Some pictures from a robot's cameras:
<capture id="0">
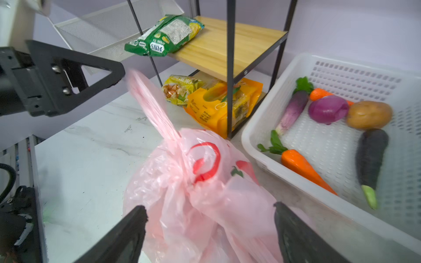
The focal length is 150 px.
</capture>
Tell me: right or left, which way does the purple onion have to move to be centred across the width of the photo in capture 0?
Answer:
Left
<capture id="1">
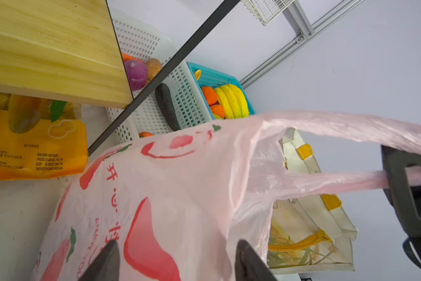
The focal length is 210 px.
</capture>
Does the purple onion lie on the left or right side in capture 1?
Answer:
Left
